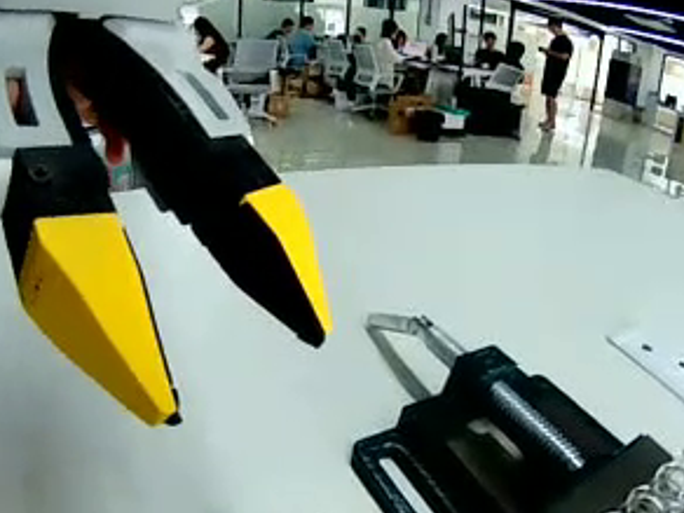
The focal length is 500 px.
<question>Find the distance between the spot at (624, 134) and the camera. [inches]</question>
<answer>180.2 in.</answer>
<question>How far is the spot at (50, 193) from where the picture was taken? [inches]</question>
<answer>3.7 in.</answer>
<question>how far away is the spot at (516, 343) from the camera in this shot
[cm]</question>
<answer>32.9 cm.</answer>
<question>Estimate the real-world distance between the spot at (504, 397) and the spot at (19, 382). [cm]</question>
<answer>27.3 cm.</answer>
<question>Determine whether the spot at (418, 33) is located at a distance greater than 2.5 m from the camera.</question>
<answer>Yes.</answer>
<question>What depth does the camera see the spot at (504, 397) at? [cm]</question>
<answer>21.8 cm.</answer>
